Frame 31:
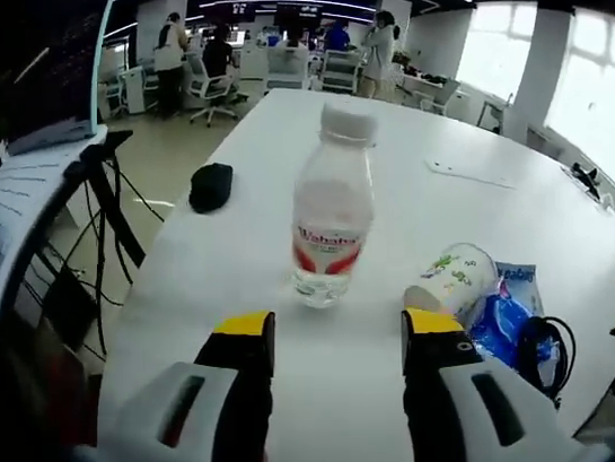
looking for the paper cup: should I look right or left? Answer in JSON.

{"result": "right"}

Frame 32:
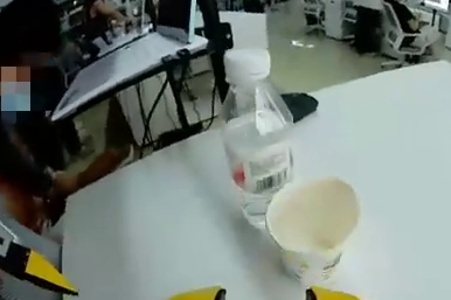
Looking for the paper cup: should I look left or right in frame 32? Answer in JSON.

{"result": "right"}

